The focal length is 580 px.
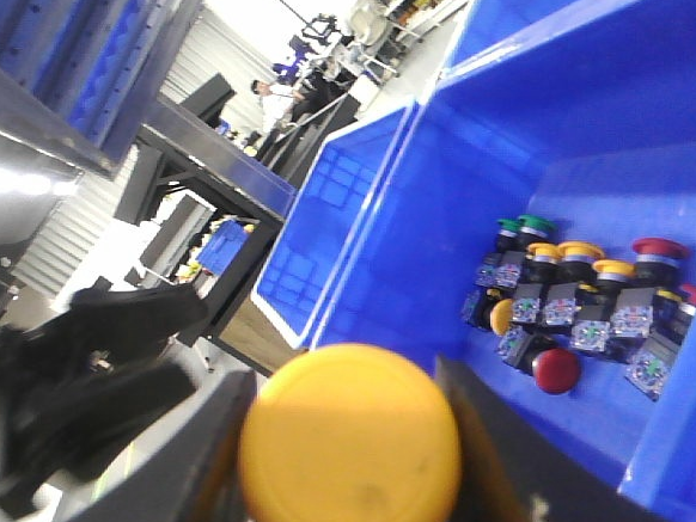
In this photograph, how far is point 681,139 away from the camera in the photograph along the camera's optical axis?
0.47 meters

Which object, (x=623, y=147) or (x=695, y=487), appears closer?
(x=695, y=487)

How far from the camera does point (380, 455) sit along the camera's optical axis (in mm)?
96

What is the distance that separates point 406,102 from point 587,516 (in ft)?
2.23

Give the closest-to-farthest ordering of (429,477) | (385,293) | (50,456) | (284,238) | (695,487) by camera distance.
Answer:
(429,477), (695,487), (50,456), (385,293), (284,238)

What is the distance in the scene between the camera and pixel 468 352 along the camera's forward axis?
0.64m

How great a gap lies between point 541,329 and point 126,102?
791 millimetres

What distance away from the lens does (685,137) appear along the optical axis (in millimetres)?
462

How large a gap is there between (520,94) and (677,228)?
18.7 cm

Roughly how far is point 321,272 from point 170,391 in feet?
2.79

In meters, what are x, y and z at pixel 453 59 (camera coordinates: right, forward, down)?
(0.114, 0.628, -0.217)

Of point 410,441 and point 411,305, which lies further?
point 411,305

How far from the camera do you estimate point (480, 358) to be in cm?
61.6

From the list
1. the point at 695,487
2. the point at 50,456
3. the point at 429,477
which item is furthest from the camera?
the point at 50,456

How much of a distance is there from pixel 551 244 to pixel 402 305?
0.549 ft

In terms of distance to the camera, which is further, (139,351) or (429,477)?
(139,351)

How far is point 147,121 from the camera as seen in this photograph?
3.557ft

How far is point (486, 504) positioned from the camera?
0.09m

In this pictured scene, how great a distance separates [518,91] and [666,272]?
0.715 feet

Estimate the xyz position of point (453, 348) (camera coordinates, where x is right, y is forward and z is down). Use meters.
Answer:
(0.117, 0.651, 0.096)

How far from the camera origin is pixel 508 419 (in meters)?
0.09

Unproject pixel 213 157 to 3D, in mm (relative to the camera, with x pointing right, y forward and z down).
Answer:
(-258, 1118, -200)

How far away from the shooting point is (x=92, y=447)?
264 millimetres
